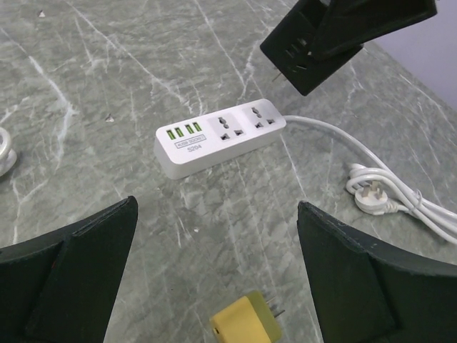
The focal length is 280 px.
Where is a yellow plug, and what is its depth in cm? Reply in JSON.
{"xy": [246, 321], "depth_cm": 21.8}
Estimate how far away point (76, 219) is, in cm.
24.8
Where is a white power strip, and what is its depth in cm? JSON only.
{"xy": [191, 146], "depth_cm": 28.7}
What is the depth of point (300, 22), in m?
0.211
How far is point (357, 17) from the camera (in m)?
0.186
